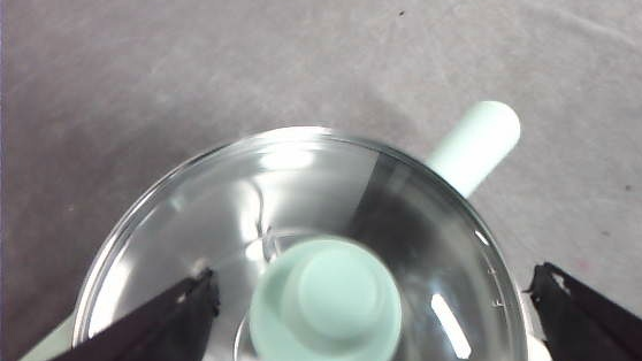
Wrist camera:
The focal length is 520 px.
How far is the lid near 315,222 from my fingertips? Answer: Looks like 9.9 centimeters.
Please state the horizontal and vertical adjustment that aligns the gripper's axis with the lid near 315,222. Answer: Move the gripper 2.7 centimeters to the left and 3.1 centimeters down.
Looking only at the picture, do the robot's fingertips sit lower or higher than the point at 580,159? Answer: The robot's fingertips are lower in the picture.
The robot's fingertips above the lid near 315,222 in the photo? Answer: No.
